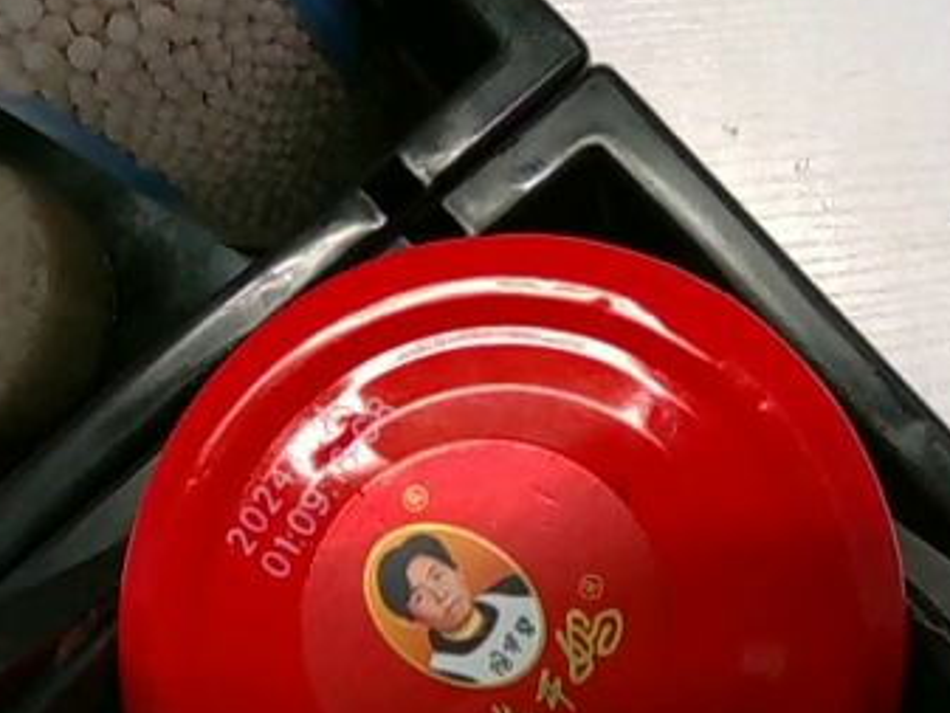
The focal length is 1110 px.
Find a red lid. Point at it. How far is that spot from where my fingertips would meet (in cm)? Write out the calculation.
Where the fingertips would meet: at (540, 500), depth ≈ 14.9 cm
Red lid: at (514, 598), depth ≈ 8.7 cm
Forward = object depth - fingertip depth = 8.7 - 14.9 = -6.2 cm
Right of the fingertips ≈ 0.1 cm
Down from the fingertips ≈ 0.1 cm
Total distance = sqrt(forward^2 + right^2 + down^2) = sqrt((-6.2)^2 + 0.1^2 + 0.1^2) = 6.2 cm
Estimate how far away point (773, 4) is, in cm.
23.9
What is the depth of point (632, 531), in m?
0.09
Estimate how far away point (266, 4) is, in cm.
15.6
